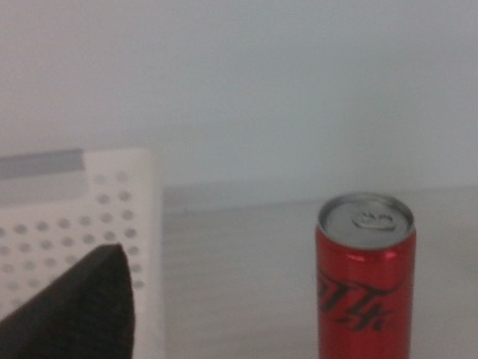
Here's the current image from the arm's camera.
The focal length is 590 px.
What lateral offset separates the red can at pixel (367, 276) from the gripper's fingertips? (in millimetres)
right: 31 millimetres
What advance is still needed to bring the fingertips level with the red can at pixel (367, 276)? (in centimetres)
about 15.8 centimetres
